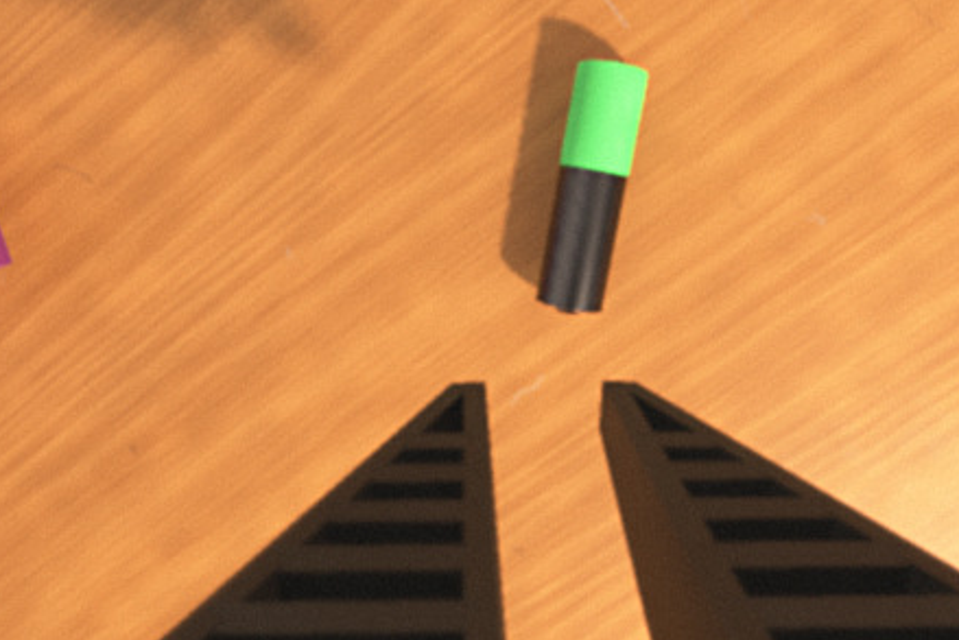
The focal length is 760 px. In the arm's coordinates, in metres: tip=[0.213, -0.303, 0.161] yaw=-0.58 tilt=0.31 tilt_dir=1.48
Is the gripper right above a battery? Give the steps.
Battery: pixel (590, 186)
Going straight down, the gripper lands at: (558, 322)
Error right in the picture ≈ 0.007 m
Error up in the picture ≈ 0.030 m
Picture right, in the arm's axes = (cos(yaw), sin(yaw)) = (cos(-0.58), sin(-0.58)) = (0.836, -0.548)
Picture up, in the arm's axes = (-sin(yaw), cos(yaw)) = (0.548, 0.836)
Move = error right × picture right + error up × picture up = 0.007 × (0.836, -0.548) + 0.030 × (0.548, 0.836) = (0.022, 0.021) m
New position = tip + move = (0.213, -0.303) + (0.022, 0.021) = (0.235, -0.282) m
Length of the move = √(0.022² + 0.021²) = 0.030 m
Lined up (within 0.02 m)? 0.030 ≥ 0.02, so no
